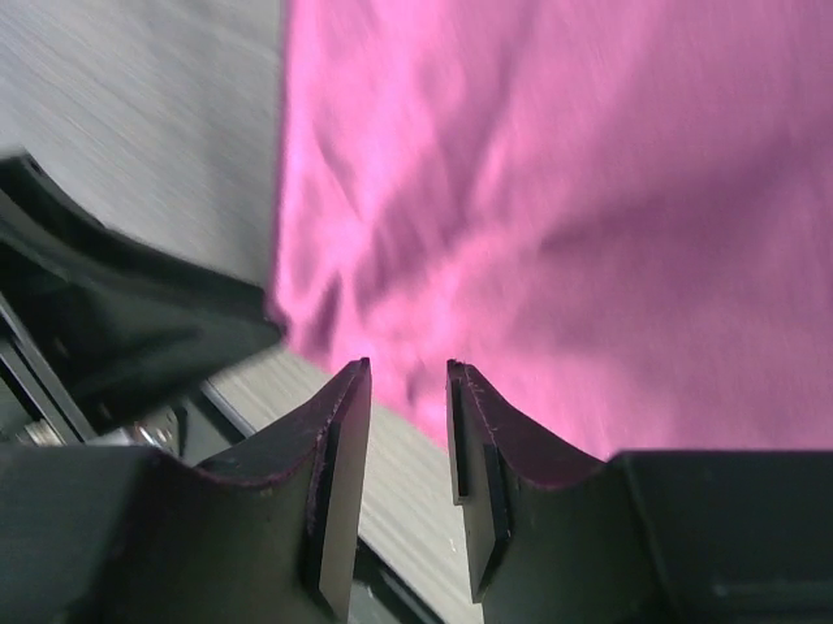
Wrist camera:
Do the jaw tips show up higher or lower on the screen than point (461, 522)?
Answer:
The jaw tips are higher in the image.
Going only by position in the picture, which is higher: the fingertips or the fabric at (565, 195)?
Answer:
The fabric at (565, 195) is higher in the picture.
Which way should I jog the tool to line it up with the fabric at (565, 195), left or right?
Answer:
Confirmed: right.
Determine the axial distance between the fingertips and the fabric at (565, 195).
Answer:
That'd be 3.7 centimetres.
